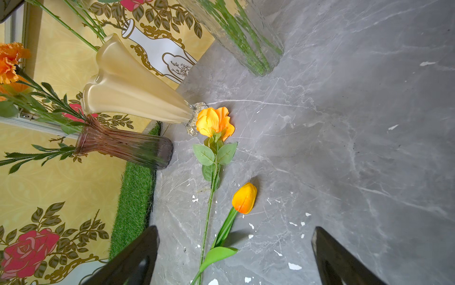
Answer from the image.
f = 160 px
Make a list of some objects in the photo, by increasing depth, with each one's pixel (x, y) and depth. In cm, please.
1. clear glass vase: [238, 26], 23.8 cm
2. yellow tulip: [243, 200], 23.9 cm
3. yellow tulip: [210, 121], 32.8 cm
4. clear glass vase: [152, 152], 46.6 cm
5. green artificial grass mat: [135, 198], 55.9 cm

